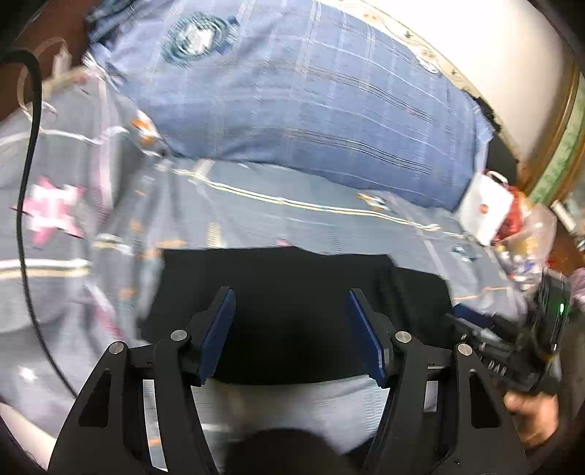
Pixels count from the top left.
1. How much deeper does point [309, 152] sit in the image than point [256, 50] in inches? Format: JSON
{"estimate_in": 5.6}
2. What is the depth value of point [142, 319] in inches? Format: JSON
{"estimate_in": 6.7}
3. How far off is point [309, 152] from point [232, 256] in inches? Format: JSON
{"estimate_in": 13.7}
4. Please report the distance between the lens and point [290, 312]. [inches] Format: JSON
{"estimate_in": 8.2}
